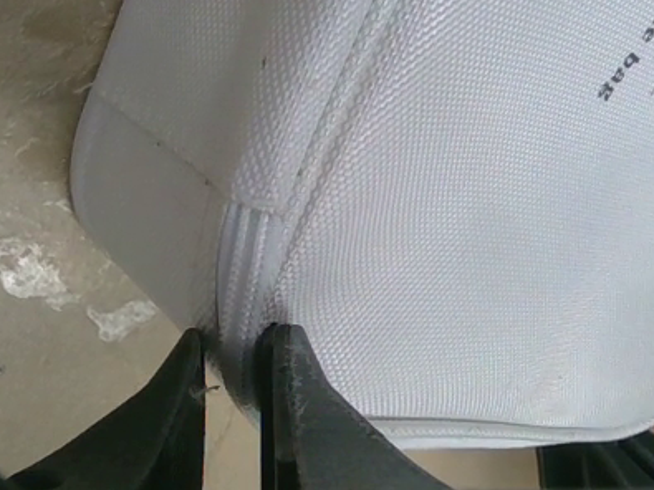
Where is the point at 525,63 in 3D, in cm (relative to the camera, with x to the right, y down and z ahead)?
(4.3, -3.9, 15.5)

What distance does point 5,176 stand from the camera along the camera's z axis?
0.184 metres

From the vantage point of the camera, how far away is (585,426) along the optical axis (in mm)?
242

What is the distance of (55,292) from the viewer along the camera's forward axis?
208 mm

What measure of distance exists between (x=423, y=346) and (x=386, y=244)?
35 mm

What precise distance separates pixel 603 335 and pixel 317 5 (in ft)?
0.501

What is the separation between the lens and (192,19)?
0.150 m

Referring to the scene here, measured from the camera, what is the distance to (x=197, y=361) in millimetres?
121

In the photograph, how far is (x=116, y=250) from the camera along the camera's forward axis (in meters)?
0.177

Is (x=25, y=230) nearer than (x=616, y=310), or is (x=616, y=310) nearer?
(x=25, y=230)

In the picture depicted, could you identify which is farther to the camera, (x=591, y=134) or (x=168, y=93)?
(x=591, y=134)

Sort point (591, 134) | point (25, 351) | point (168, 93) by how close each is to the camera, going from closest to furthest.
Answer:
1. point (168, 93)
2. point (591, 134)
3. point (25, 351)

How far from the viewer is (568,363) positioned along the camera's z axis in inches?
8.70

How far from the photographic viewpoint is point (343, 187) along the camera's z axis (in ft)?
0.454

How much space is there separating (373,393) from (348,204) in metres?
0.053

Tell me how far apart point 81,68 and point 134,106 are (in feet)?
0.099

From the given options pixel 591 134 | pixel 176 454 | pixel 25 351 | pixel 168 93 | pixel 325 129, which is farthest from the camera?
pixel 25 351

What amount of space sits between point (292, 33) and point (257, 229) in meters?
0.036

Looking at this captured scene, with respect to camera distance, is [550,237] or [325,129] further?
[550,237]

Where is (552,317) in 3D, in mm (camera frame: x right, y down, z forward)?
(63, 20, 205)

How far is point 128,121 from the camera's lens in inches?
6.60

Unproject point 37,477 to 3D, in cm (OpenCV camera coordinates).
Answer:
(-3.0, 2.4, 7.4)

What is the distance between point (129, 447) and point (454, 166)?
0.097 m
